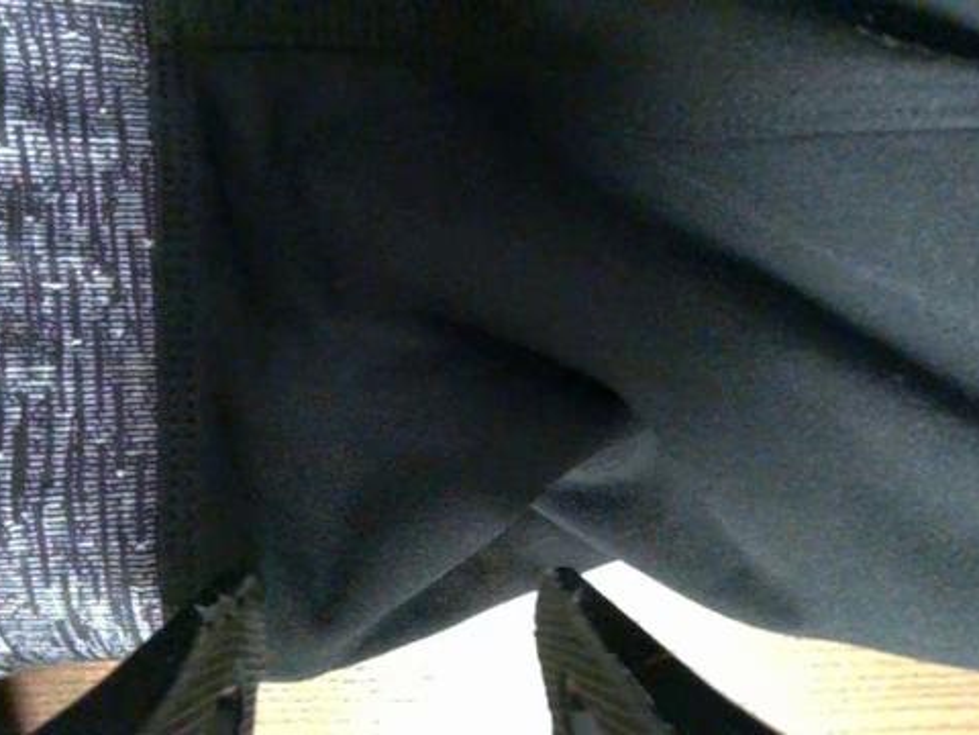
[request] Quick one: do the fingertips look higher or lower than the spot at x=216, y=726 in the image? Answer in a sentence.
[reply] In the image, the fingertips appear higher than the spot at x=216, y=726.
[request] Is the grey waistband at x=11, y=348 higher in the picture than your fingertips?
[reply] Yes.
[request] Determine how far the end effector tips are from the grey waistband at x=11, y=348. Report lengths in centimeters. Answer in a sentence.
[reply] Right now, the grey waistband at x=11, y=348 is 6.7 cm from the gripper tips.
